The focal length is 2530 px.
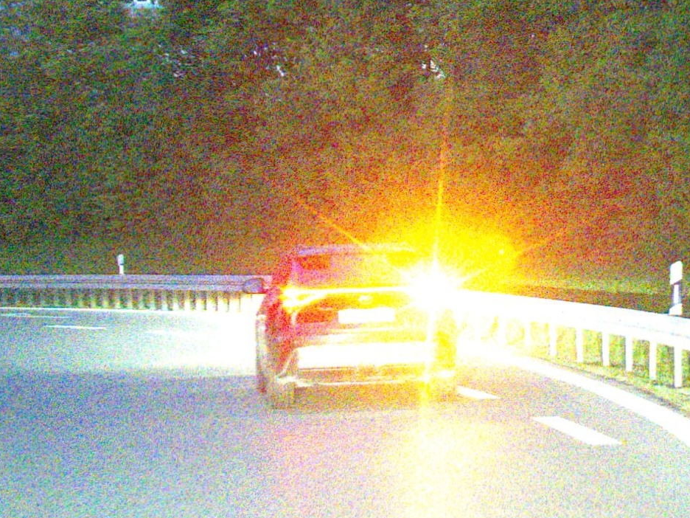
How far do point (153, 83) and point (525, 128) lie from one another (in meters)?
21.0

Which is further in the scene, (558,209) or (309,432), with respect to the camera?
(558,209)

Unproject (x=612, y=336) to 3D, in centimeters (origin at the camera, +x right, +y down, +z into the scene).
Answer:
(372, 106, 3489)

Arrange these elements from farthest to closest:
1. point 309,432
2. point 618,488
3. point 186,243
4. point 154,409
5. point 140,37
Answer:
point 140,37 > point 186,243 > point 154,409 > point 309,432 > point 618,488

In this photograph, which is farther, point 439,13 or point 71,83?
point 71,83

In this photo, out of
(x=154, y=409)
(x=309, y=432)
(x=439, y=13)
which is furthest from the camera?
(x=439, y=13)

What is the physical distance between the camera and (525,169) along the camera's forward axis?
158 ft

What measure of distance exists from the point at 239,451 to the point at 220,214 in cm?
4225

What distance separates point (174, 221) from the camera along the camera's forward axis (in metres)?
63.2

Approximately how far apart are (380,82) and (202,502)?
38.7 m

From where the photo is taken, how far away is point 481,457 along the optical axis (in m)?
18.6

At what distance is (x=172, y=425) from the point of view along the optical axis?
22804 millimetres

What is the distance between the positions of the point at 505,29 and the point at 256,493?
3359 cm

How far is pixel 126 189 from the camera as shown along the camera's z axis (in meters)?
65.2

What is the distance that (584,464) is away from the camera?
58.0ft

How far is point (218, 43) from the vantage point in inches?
2447

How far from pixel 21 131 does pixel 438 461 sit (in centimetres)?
5067

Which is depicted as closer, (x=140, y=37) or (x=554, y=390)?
(x=554, y=390)

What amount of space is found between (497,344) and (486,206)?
14.2m

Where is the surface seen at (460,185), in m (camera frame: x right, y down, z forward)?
(2.27, -1.43, 49.66)

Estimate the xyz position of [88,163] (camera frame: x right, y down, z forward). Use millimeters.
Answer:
(-6700, -2473, 66450)

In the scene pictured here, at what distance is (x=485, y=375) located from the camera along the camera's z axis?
94.6 feet

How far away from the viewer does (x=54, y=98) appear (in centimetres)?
6797
